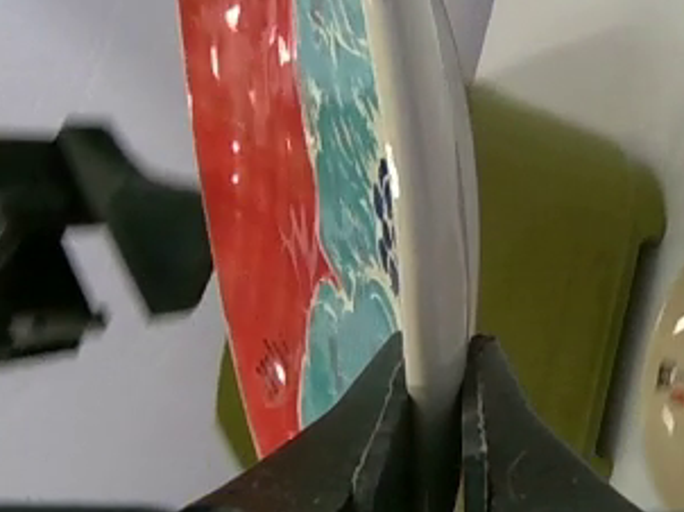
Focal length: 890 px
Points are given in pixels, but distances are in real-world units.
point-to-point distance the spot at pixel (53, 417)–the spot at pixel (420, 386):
0.77 meters
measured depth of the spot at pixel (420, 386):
0.12 meters
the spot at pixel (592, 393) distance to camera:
0.47 meters
